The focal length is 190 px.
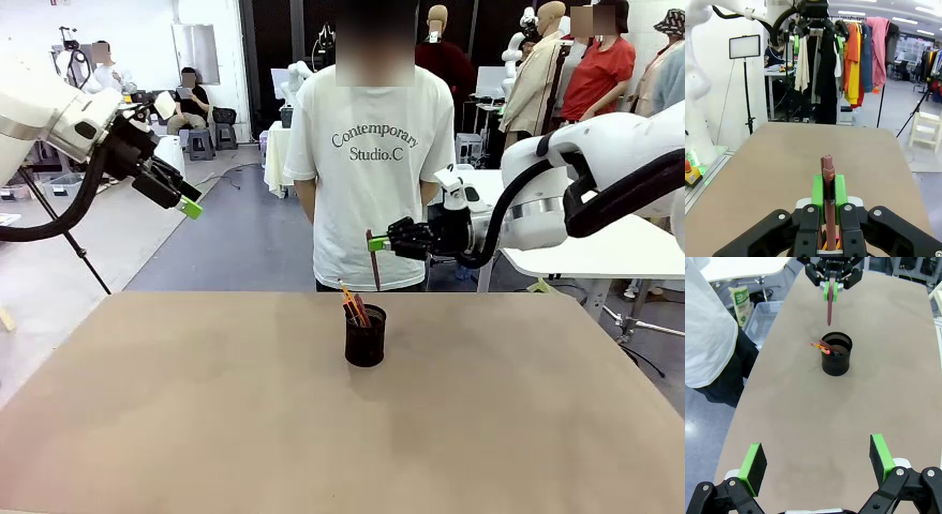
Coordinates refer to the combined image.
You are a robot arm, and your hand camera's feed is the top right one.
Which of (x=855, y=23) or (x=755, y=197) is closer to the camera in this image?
(x=755, y=197)

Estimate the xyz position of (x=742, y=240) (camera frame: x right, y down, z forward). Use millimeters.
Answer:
(-36, 55, 81)

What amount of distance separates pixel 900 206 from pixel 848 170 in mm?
197

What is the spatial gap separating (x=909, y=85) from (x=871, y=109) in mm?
3414

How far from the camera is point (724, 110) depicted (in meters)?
1.742

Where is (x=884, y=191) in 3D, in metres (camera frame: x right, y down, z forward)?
(0.189, 0.170, 0.478)

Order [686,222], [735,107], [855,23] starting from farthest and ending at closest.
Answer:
[735,107] > [855,23] > [686,222]

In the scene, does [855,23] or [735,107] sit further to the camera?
[735,107]

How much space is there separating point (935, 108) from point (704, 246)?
4.609 metres

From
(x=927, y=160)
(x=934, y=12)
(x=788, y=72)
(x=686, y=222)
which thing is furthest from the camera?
(x=934, y=12)

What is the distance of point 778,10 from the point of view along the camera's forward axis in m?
0.501

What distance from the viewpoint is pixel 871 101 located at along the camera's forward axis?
416.6cm

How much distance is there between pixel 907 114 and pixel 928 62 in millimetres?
1863

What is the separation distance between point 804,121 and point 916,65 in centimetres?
449.2

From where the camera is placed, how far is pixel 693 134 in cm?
73.1

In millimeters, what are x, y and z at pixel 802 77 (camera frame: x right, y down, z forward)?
(-104, -493, 1833)

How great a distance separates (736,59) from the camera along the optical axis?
1.634m

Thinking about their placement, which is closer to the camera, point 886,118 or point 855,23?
point 855,23

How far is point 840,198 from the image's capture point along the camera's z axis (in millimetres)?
117

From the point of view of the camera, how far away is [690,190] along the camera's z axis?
64.9 cm

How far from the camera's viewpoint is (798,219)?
0.334 feet

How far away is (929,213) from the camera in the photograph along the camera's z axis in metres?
1.424

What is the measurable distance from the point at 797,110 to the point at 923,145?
201.4cm
